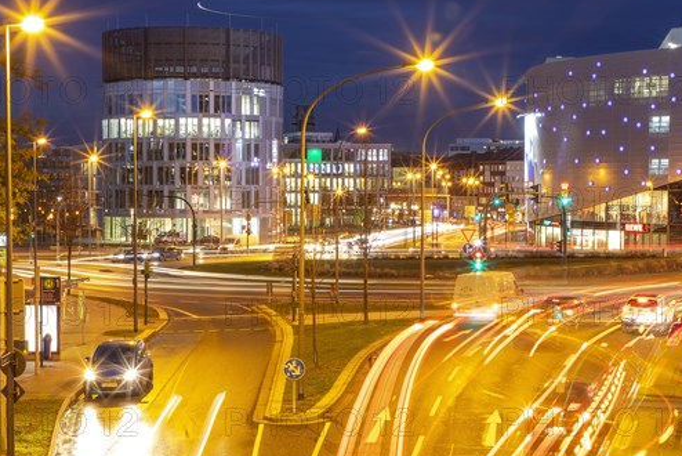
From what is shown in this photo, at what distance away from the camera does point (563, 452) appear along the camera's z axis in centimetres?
1855

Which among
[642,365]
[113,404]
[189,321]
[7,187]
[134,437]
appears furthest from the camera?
[189,321]

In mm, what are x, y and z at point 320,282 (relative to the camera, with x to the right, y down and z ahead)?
(-1197, 3269, 59721)

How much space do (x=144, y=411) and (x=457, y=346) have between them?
1277cm

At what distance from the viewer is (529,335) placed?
36.2 metres

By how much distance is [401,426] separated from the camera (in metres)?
21.2

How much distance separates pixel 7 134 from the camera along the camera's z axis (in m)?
17.6

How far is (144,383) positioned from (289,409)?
4.52 meters

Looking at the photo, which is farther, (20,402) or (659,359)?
(659,359)

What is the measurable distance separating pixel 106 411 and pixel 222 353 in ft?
29.6

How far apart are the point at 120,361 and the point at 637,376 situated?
13853mm

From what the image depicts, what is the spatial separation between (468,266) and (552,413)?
4355cm

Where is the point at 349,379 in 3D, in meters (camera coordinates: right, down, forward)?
(0.24, 4.09, 26.94)

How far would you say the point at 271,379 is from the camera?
2756 cm

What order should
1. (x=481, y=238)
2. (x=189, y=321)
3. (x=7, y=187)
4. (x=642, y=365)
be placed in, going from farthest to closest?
(x=481, y=238) > (x=189, y=321) > (x=642, y=365) > (x=7, y=187)

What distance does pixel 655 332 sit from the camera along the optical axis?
121 ft

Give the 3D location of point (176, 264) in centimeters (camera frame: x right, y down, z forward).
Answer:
(-1316, 292, 7981)

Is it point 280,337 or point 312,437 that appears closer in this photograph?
point 312,437

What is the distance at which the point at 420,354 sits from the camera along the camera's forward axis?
31275 millimetres

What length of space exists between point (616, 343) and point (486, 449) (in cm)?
1639

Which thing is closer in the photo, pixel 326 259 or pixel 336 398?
pixel 336 398

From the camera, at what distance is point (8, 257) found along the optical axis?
57.7 feet

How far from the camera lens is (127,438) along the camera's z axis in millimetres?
20793
